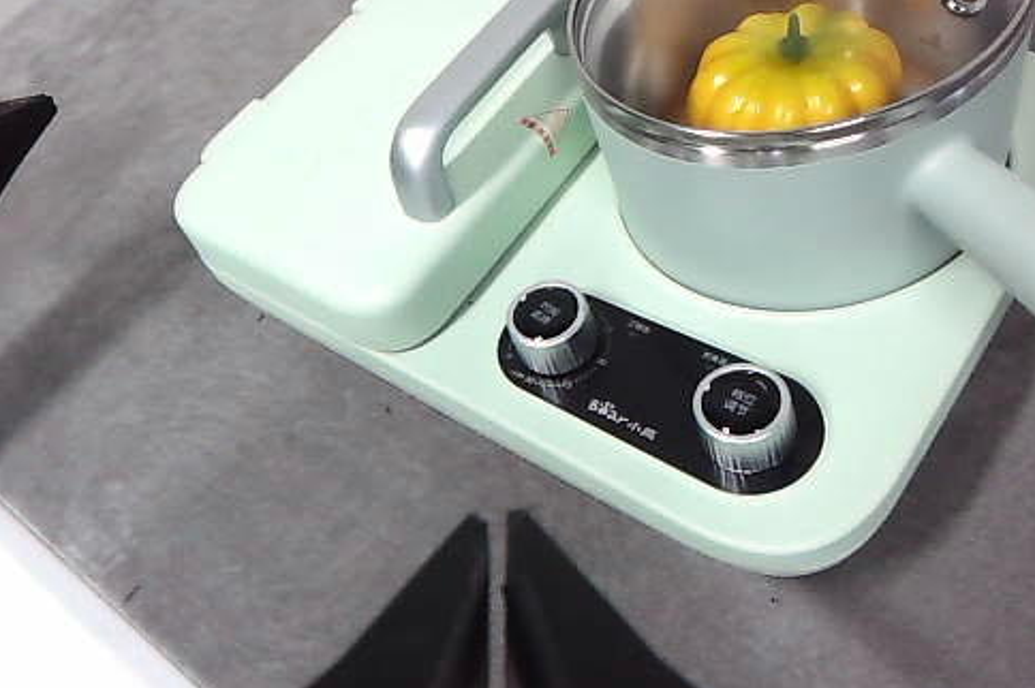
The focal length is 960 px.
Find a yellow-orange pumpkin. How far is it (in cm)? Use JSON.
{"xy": [792, 69], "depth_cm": 35.8}
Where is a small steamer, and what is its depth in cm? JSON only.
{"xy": [820, 191], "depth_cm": 31.5}
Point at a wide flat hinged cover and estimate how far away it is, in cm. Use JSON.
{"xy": [360, 180], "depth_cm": 43.6}
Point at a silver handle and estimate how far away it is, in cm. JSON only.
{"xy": [462, 103], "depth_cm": 39.3}
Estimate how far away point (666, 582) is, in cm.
37.6
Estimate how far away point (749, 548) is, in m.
0.32
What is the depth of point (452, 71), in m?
0.40
